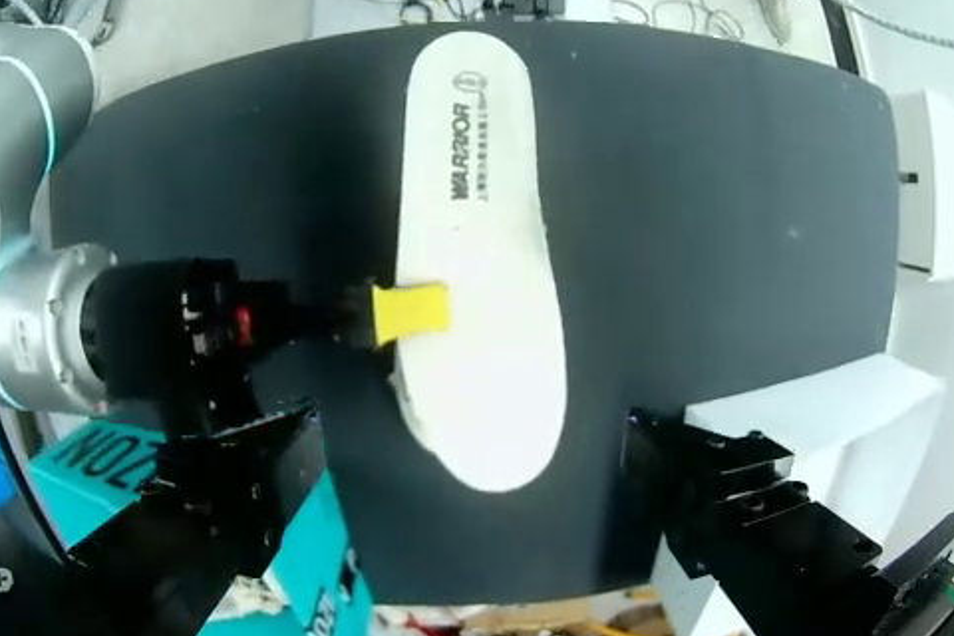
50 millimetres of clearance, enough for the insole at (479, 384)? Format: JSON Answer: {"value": false}
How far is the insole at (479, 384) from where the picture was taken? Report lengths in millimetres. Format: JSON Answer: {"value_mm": 201}
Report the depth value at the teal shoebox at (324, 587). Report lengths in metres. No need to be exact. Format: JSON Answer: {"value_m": 0.32}
